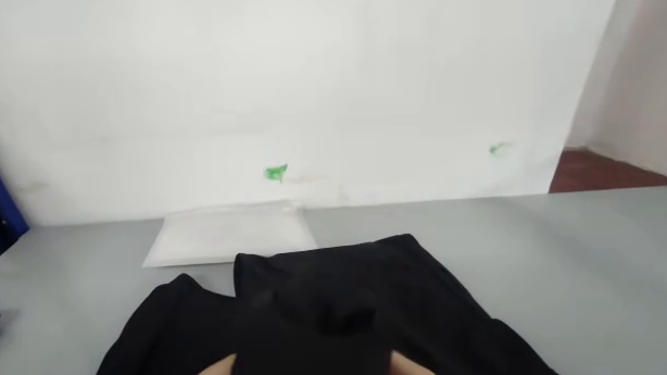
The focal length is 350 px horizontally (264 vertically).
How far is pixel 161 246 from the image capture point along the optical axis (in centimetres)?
42.5

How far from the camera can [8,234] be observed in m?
0.482

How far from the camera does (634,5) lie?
6.923 feet

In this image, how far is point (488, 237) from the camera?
1.822ft

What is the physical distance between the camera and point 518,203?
0.621m

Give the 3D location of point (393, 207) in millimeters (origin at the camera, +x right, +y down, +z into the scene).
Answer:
(90, 38, 611)

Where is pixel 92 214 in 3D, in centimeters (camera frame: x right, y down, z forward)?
(-37.8, 5.9, 49.4)

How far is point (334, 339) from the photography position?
19.5cm

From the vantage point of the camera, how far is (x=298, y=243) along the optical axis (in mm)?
477

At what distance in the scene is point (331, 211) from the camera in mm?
571

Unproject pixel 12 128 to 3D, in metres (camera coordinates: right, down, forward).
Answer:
(-0.438, -0.103, 0.386)

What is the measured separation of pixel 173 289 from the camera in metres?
0.348
